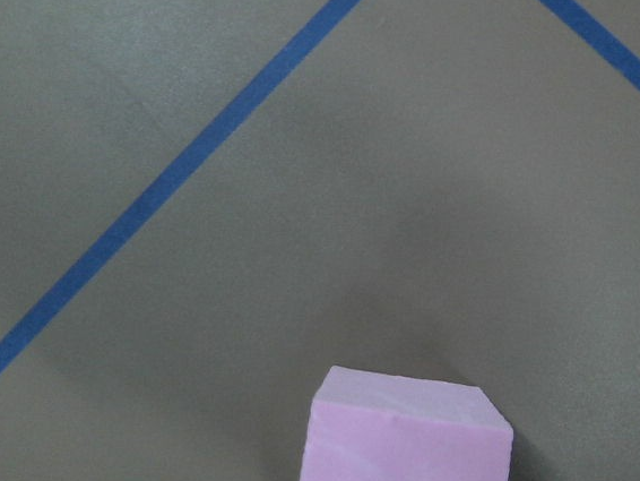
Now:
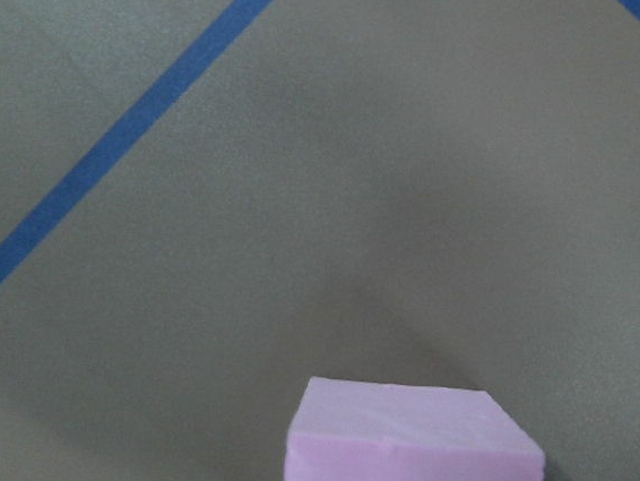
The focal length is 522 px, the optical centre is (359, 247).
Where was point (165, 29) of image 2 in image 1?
[218, 81]
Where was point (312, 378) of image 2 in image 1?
[333, 366]
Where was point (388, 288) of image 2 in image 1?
[399, 295]
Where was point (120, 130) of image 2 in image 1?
[180, 163]
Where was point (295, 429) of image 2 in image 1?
[322, 401]
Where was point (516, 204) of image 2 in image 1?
[508, 225]
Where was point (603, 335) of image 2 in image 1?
[583, 338]
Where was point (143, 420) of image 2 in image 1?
[194, 403]
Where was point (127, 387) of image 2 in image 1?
[181, 375]
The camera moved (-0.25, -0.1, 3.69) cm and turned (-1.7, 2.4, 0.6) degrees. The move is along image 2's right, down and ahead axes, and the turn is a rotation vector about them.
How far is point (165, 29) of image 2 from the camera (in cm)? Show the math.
In image 1: (218, 81)
Lens distortion: small
Without the rotation = (218, 81) rotated by (1.7, -2.4, -0.6) degrees = (191, 63)
Shift in y = 63 − 29 = 34 px
Pixels from centre = 63 − 247 = -184 px
Depth = (focal length × move down − pixels from centre × move ahead) ÷ shift = (522 × (-0.1) − (-184) × 3.69) ÷ 34 = (-52.2 − (-678.96)) ÷ 34 = 626.76 ÷ 34 = 18.4 cm
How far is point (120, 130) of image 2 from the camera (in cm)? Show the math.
In image 1: (180, 163)
Lens distortion: small
Without the rotation = (180, 163) rotated by (1.7, -2.4, -0.6) degrees = (153, 148)
Shift in x = 153 − 120 = 33 px
Pixels from centre = 153 − 359 = -206 px
Depth = (focal length × move right − pixels from centre × move ahead) ÷ shift = (522 × (-0.25) − (-206) × 3.69) ÷ 33 = (-130.5 − (-760.14)) ÷ 33 = 629.64 ÷ 33 = 19.1 cm
